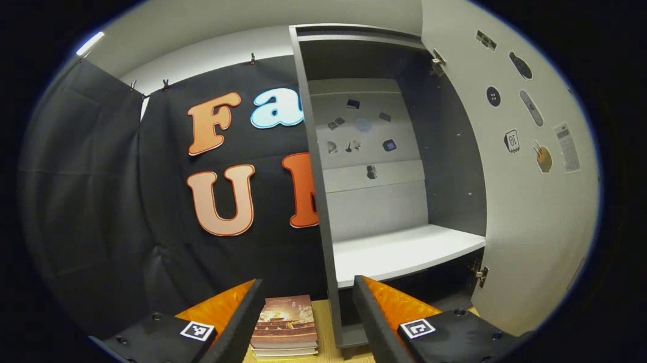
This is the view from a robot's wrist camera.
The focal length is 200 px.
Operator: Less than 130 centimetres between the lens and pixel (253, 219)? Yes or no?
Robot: Yes.
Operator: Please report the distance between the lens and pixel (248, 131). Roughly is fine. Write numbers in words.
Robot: Seventy-eight centimetres.
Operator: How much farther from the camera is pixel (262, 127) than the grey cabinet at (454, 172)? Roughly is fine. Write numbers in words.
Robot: Thirty-five centimetres.
